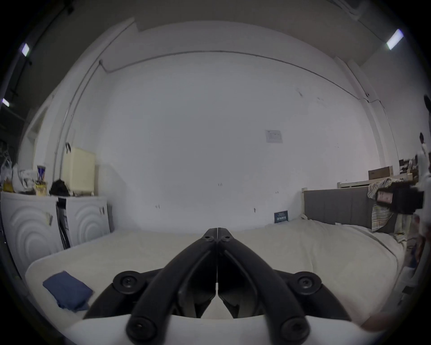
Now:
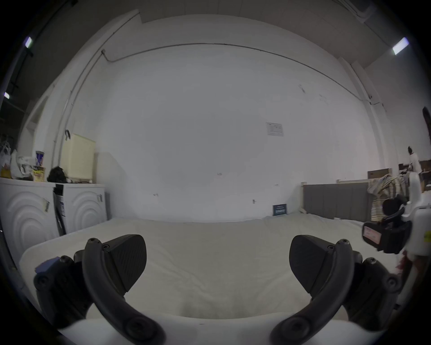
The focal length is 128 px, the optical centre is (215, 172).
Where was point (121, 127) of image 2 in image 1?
[120, 139]
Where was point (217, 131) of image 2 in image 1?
[216, 141]
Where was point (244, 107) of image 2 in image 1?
[242, 115]
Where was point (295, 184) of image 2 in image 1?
[296, 190]
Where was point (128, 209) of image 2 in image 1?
[131, 220]
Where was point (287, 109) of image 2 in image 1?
[285, 115]
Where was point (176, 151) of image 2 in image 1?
[175, 163]
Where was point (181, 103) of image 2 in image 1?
[179, 114]
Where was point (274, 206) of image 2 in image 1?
[275, 213]
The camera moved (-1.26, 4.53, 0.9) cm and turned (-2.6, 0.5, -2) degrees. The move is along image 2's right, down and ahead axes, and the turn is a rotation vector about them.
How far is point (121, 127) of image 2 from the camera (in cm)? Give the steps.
Same point in image 1: (120, 139)
Lens distortion: too large to triangulate
Estimated depth ≈ 122.5 cm
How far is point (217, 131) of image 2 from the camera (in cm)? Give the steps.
Same point in image 1: (216, 141)
Lens distortion: small
Without the rotation = (216, 141) rotated by (2.6, -0.5, 2) degrees = (216, 135)
Parallax in y = 135 − 131 = 4 px, too small to triangulate
Estimated depth ≈ 128.2 cm
